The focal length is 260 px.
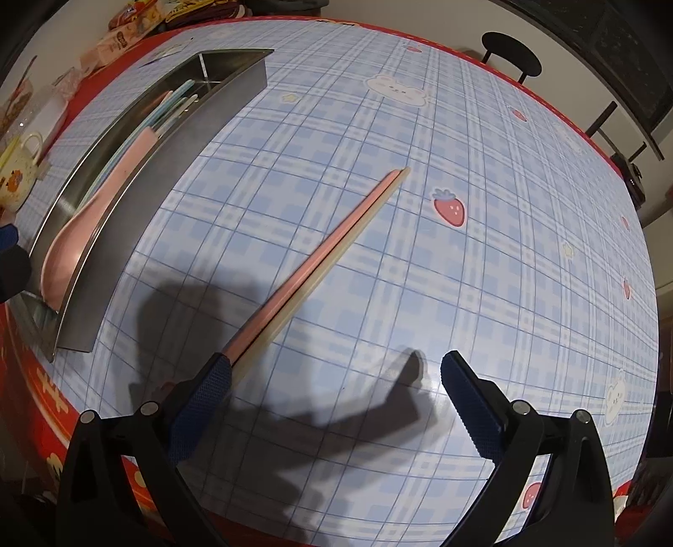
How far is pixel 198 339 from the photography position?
12.2cm

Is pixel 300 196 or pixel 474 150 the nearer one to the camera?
pixel 300 196

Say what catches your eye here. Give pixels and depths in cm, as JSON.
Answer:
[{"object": "checked tablecloth", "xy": [483, 272], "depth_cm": 14.7}]

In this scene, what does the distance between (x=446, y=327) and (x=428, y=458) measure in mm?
76

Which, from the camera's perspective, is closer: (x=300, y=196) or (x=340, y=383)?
(x=340, y=383)

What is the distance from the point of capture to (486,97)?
0.23 m

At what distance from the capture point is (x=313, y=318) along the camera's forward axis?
0.429ft

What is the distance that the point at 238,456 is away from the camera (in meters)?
0.10

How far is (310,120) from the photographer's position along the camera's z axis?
0.18 metres

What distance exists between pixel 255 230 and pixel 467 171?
16.4 centimetres

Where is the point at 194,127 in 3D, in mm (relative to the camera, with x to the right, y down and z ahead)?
(-96, -104, 136)

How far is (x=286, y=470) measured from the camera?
0.344 ft

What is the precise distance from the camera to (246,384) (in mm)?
118

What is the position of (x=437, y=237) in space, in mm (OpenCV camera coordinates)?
(64, -26, 152)

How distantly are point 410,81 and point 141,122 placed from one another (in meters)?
0.28

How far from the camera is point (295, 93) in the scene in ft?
0.62

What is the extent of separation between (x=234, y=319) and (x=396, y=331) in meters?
0.09

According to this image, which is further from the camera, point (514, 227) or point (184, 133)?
point (514, 227)
